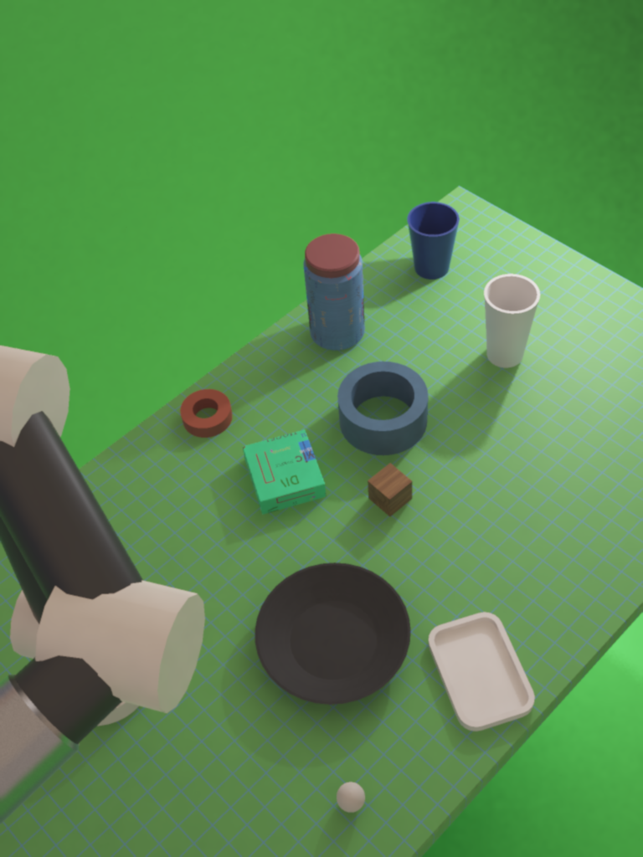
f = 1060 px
**Question:** Please tell me the depth of the cup seen at [432, 248] as seen from the camera. [centimeters] Tell me briefly.
**Answer:** Roughly 139.2 cm from the viewpoint.

**Question:** Find the real distance, not the image one, between the cup seen at [432, 248] and the jar seen at [334, 291]. [centimeters] Tell me briefly.
**Answer:** Just about 18.2 cm.

**Question:** What's the distance to point [187, 300] from the camera position? [centimeters] Tell me briefly.
**Answer:** 237.0 cm.

**Question:** From the camera, how far is the jar seen at [334, 291]? [centimeters] Answer in a sentence.
**Answer:** It's roughly 128.6 cm from the lens.

**Question:** distance camera the ball seen at [350, 797]
[centimeters] Answer in a sentence.
**Answer:** The camera is 99.4 cm from the ball seen at [350, 797].

**Question:** Report the depth value at point [357, 417]. [centimeters] Tell me briefly.
**Answer:** Roughly 124.6 cm from the viewpoint.

**Question:** what is the distance from camera to point [115, 775] minus the distance to point [110, 649]
[centimeters] Tell me briefly.
**Answer:** Something like 34.0 cm.

